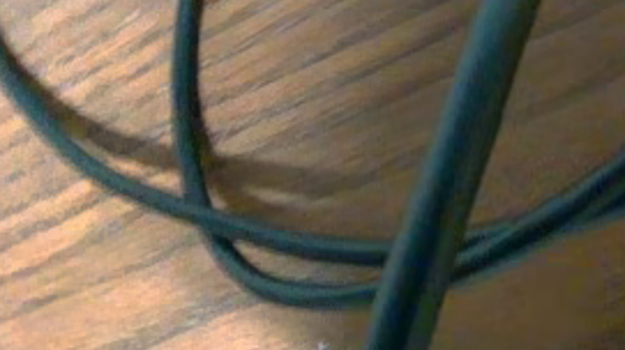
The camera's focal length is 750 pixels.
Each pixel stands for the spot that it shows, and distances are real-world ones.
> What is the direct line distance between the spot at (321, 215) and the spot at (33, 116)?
The distance is about 71 mm.
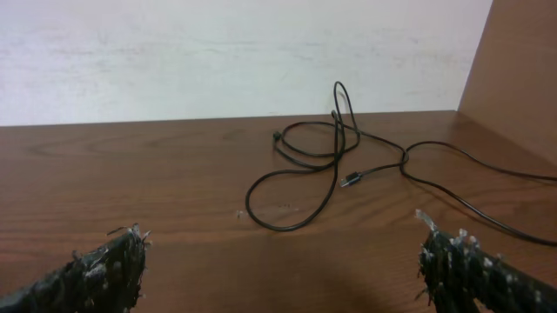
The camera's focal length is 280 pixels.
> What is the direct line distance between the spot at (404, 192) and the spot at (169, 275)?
The distance is about 322 mm.
